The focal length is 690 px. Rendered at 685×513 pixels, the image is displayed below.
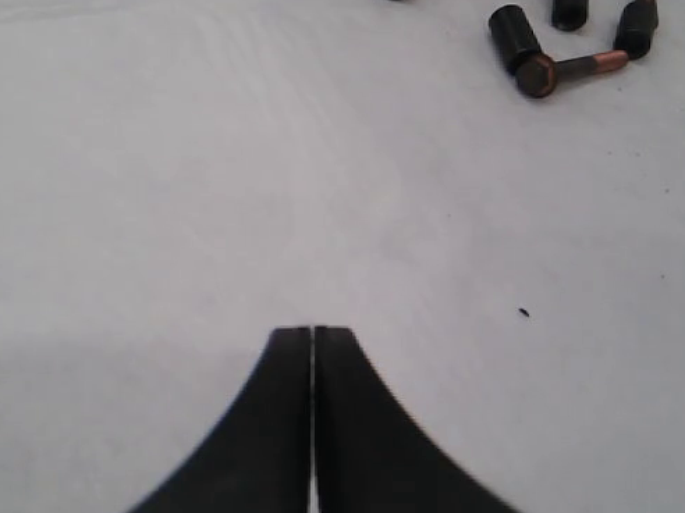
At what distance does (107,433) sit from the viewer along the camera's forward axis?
204mm

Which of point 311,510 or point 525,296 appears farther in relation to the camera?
point 525,296

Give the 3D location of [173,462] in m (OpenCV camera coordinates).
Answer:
(-0.049, 0.060, 0.205)

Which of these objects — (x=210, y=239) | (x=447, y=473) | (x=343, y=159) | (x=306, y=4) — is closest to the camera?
(x=447, y=473)

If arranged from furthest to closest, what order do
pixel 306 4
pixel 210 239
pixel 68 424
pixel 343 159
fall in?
1. pixel 306 4
2. pixel 343 159
3. pixel 210 239
4. pixel 68 424

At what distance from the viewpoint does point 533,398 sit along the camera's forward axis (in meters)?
0.250

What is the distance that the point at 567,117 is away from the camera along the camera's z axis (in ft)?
1.121

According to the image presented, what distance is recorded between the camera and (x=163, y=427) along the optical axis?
20.9 cm

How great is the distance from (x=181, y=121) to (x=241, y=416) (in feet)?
0.686

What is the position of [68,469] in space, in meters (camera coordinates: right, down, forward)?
(-0.077, 0.059, 0.196)

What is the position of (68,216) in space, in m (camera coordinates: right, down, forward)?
(-0.097, -0.014, 0.239)

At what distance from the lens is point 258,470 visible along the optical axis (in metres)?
0.076

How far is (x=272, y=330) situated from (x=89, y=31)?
16.0cm

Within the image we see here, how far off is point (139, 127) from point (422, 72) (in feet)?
0.465

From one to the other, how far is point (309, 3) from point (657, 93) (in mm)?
191

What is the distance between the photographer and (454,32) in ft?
1.172

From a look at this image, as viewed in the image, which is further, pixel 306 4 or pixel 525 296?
pixel 306 4

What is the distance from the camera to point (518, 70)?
13.44 inches

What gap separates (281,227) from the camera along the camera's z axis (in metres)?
0.260

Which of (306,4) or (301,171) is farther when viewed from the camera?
(306,4)

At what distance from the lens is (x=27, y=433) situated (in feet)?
0.650

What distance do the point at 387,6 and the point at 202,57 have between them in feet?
0.368
